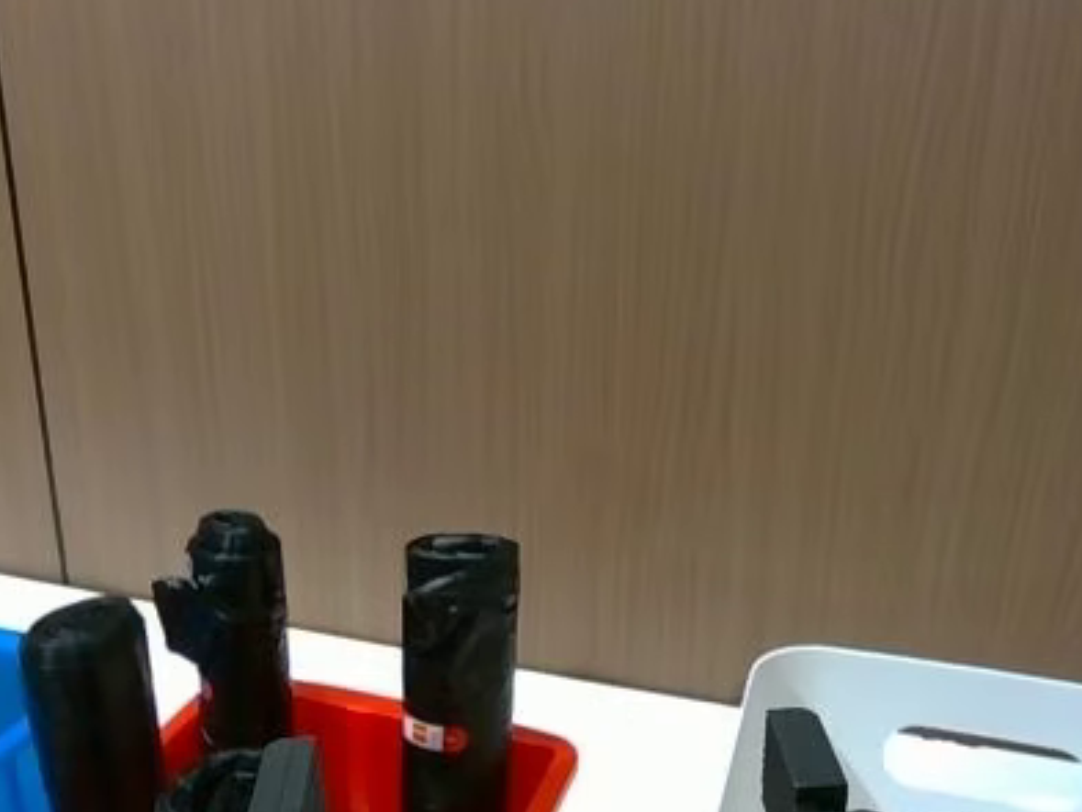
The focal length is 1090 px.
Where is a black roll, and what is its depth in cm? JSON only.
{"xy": [458, 606], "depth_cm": 41.2}
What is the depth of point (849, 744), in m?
0.454
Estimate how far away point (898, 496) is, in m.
0.555
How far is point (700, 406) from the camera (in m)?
0.572
